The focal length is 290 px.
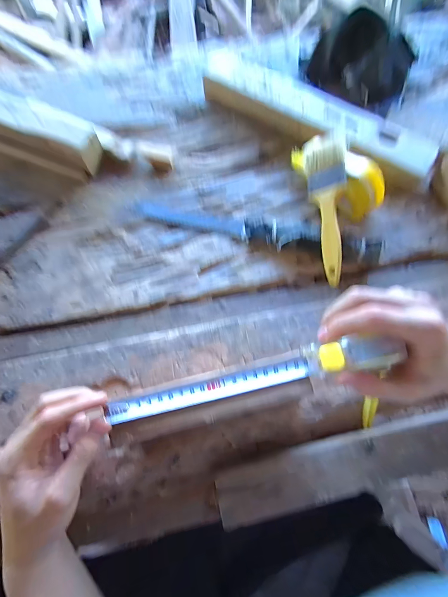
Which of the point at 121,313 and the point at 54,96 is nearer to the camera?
the point at 121,313

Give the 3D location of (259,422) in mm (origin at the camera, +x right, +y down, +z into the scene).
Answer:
(38, 134, 306)

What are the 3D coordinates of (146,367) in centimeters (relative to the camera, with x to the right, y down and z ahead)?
(-9.0, 8.0, 32.5)

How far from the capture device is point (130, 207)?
0.394m

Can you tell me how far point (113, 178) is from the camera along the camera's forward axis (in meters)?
0.404

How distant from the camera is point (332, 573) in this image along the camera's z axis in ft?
1.122

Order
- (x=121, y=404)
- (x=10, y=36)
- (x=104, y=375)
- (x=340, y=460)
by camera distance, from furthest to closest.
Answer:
(x=10, y=36) > (x=104, y=375) > (x=340, y=460) > (x=121, y=404)

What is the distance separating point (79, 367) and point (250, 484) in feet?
0.743

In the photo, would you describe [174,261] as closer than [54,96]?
Yes

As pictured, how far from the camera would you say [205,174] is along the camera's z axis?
16.37 inches

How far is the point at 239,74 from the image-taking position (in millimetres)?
428

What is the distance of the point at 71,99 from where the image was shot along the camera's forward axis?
1.476 ft

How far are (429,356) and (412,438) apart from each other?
126 millimetres

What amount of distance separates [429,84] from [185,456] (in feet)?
2.184

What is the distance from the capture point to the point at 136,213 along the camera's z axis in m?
0.392

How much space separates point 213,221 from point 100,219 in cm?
15.3

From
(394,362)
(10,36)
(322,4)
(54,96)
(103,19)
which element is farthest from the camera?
(322,4)

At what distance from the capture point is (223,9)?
4.079 ft

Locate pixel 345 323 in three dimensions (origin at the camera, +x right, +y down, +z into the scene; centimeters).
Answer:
(9.5, 2.0, 22.6)

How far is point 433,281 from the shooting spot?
1.212 feet

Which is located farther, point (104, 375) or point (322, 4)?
point (322, 4)

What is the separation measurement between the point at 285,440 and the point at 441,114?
52.7 centimetres

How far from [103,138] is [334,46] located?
37.7cm
